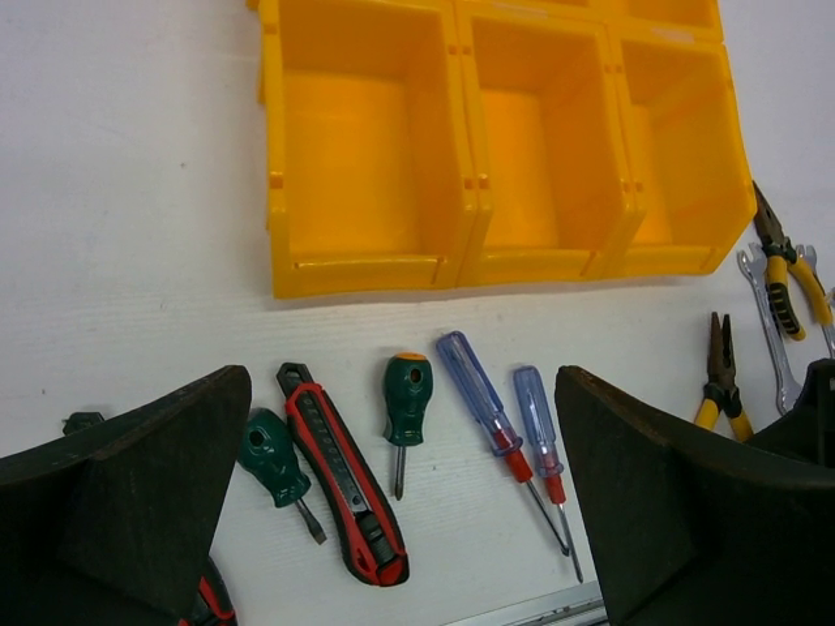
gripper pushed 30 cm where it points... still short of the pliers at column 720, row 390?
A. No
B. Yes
A. No
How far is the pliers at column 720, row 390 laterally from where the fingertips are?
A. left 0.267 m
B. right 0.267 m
B. right 0.267 m
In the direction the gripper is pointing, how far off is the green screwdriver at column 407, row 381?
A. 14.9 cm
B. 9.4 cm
B. 9.4 cm
